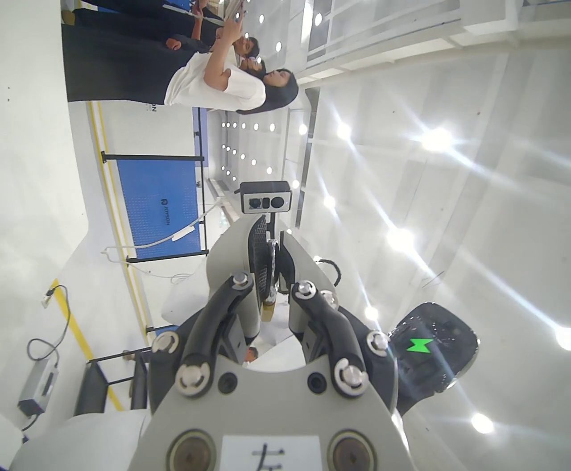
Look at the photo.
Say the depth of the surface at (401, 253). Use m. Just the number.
3.33
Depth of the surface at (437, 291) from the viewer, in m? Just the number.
2.92
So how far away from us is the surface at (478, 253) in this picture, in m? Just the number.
2.47
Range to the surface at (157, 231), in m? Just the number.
2.95
